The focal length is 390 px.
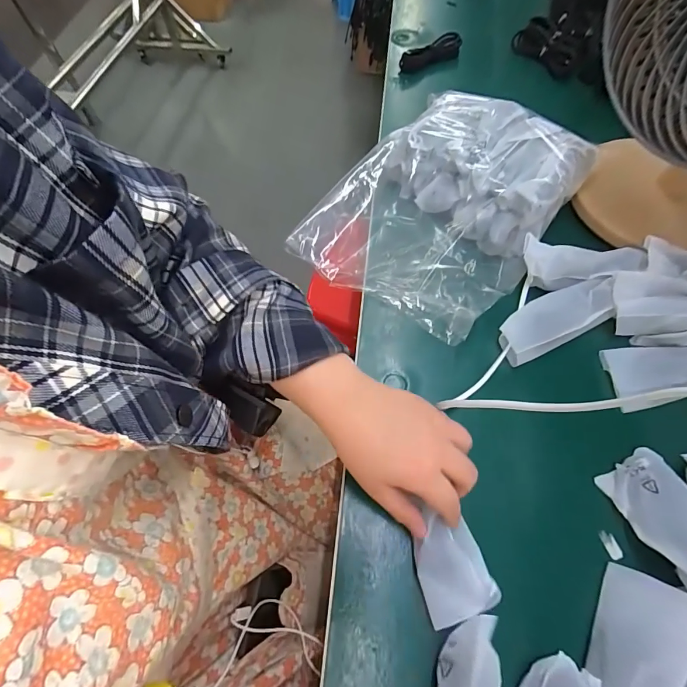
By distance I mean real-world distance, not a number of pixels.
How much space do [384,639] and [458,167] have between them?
43.8 cm

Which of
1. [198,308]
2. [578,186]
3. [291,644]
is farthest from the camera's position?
[578,186]

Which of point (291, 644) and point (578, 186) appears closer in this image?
point (291, 644)

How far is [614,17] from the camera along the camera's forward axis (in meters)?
0.32

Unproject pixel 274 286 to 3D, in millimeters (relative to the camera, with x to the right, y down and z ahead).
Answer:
(-52, -43, 289)

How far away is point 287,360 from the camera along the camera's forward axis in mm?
271

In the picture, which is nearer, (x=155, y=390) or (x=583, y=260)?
(x=155, y=390)

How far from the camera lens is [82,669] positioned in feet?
0.57

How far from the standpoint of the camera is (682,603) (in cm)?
25.3

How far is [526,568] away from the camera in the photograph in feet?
1.05

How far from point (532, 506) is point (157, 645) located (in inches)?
11.67

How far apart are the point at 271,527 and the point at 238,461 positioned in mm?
78

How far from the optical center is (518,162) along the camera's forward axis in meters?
0.41

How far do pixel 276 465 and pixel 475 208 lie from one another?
0.34m

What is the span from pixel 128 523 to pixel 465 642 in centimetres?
23.3

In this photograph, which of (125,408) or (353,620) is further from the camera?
(353,620)

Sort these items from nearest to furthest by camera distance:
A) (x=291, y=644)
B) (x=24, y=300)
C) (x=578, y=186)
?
(x=24, y=300) → (x=291, y=644) → (x=578, y=186)

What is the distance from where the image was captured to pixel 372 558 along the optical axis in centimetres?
30.4

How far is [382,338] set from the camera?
0.39 meters

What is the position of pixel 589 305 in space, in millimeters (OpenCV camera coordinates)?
(241, -38, 379)

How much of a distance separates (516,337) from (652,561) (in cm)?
19.8

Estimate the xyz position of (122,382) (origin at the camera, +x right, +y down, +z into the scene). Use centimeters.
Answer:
(-10.4, 1.9, 18.2)

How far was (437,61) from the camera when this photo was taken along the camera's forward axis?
0.61 metres
